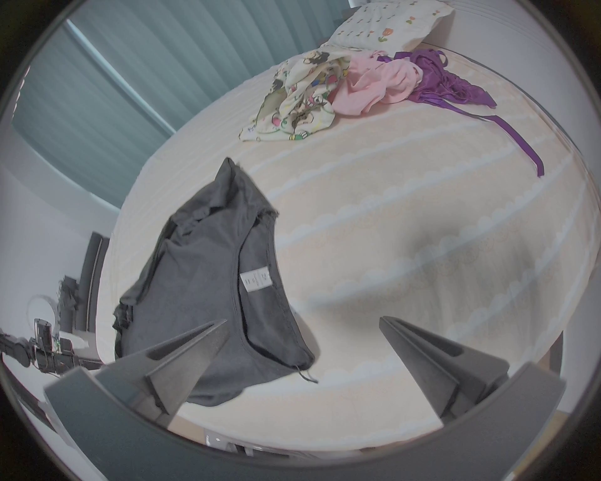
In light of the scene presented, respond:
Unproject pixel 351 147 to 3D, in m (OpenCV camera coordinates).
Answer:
(0.075, -0.136, 0.212)

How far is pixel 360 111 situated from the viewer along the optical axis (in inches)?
8.55

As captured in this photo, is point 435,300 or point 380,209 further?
point 380,209

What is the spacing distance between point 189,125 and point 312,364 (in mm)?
1244

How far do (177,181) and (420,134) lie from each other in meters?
0.60

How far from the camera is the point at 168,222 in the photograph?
11.15 inches

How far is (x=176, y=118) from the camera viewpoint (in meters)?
1.00

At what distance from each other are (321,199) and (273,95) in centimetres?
22.8

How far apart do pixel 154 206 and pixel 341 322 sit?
0.62 meters

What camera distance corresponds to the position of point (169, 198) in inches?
15.20

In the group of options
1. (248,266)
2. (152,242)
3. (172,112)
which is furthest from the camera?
(172,112)

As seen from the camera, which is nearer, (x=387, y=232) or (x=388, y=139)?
(x=387, y=232)

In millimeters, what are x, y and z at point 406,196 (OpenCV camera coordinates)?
(119, -49, 158)

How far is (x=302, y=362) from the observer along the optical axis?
132mm

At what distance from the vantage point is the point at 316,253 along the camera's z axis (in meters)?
0.17

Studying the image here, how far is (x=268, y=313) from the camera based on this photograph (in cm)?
16.1

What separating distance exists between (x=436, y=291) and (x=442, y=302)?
0.038 feet

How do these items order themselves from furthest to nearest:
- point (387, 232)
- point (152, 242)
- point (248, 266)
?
point (152, 242) > point (248, 266) > point (387, 232)

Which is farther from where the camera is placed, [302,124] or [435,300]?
[302,124]

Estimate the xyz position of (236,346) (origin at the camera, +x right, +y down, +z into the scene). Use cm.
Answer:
(-7.4, 12.2, 16.1)

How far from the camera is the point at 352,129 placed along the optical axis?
0.23 m

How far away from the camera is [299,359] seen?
0.13 meters

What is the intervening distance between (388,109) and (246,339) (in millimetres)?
412
